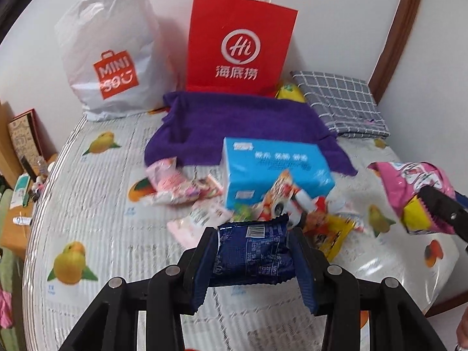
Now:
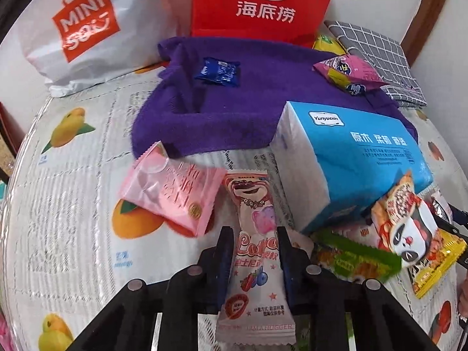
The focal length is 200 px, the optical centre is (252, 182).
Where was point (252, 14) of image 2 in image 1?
[226, 75]
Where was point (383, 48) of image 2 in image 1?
[345, 88]
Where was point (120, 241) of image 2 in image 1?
[131, 203]
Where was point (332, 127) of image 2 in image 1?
[244, 150]
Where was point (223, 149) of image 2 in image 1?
[193, 165]
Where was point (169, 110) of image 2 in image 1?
[166, 141]
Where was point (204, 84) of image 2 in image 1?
[190, 125]
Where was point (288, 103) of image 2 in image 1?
[225, 138]
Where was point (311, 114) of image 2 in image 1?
[234, 144]
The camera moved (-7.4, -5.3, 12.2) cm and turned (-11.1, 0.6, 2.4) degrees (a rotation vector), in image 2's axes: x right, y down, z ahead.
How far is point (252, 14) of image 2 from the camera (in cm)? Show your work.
Same point in image 1: (226, 75)
Lens distortion: too large to triangulate
Estimated depth ~ 22.7 cm
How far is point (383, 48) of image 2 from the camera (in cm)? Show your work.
Same point in image 1: (345, 88)
Lens distortion: too large to triangulate
Estimated depth ~ 36.4 cm
